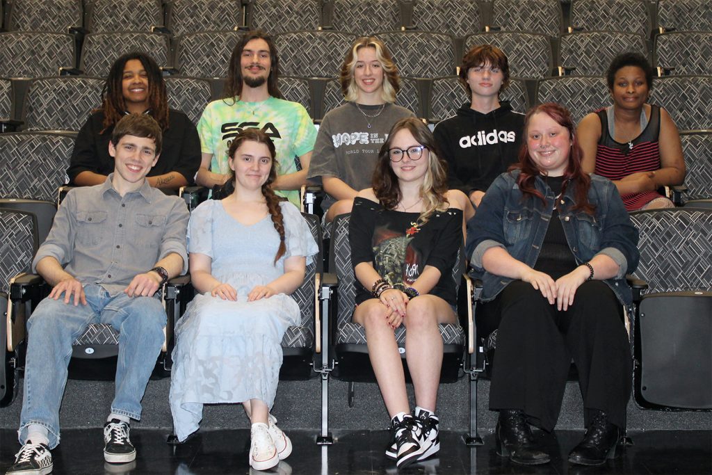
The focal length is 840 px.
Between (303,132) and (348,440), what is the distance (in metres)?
1.48

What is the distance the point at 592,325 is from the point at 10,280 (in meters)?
1.91

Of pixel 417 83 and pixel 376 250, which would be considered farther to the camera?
pixel 417 83

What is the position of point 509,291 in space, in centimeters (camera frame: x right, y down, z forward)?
(49, 17, 270)

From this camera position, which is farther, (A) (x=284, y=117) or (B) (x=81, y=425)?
(A) (x=284, y=117)

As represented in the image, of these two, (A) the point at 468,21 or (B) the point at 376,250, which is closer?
(B) the point at 376,250

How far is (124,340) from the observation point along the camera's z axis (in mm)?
2676

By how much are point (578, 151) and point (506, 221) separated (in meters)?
0.35

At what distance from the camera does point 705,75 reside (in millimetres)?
4465

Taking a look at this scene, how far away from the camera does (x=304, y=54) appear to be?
15.6 feet

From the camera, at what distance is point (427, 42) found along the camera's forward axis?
479cm

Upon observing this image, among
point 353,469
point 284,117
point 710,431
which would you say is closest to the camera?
point 353,469

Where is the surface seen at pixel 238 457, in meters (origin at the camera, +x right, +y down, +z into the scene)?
(-0.38, 0.71, 2.69)

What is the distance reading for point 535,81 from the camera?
4527 millimetres

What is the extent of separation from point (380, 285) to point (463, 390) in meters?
0.55

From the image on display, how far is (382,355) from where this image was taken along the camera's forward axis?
264cm

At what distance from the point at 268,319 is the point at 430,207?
2.38 feet

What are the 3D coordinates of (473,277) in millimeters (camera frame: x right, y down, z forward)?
(405, 136, 2877)

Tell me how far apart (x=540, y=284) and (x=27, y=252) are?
6.00 ft

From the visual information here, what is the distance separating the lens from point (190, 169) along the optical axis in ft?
11.8

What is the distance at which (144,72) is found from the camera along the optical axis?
12.3ft

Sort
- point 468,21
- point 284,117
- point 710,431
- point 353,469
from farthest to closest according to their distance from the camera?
point 468,21 → point 284,117 → point 710,431 → point 353,469

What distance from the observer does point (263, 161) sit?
3.01 metres
